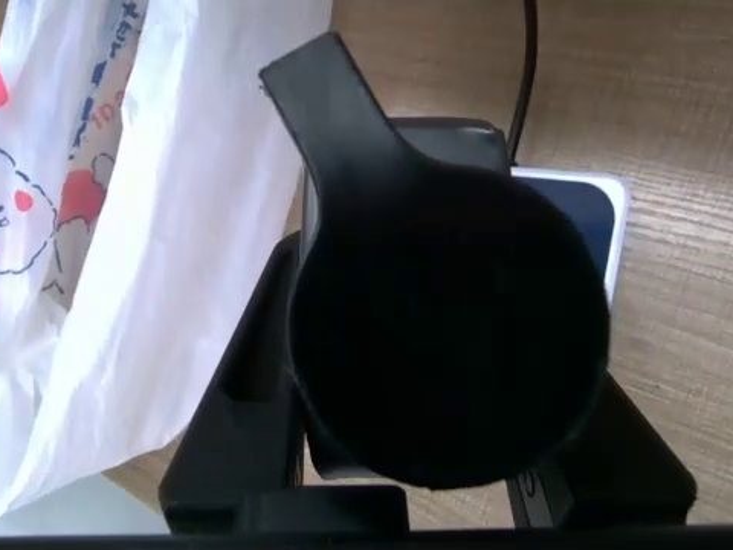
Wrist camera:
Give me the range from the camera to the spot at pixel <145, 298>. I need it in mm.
214

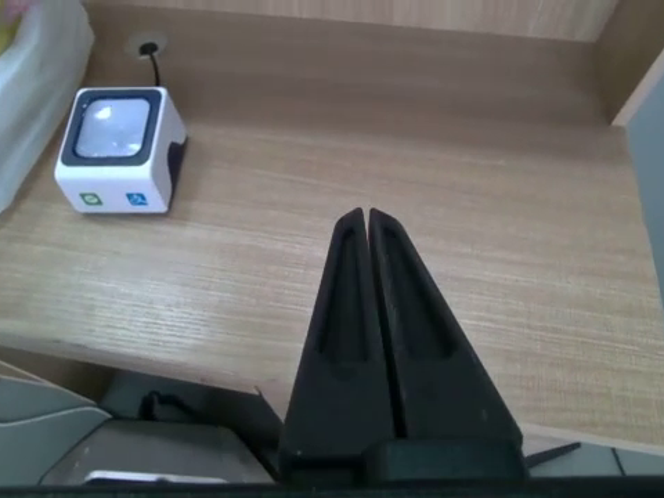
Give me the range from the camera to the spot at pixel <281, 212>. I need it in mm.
442

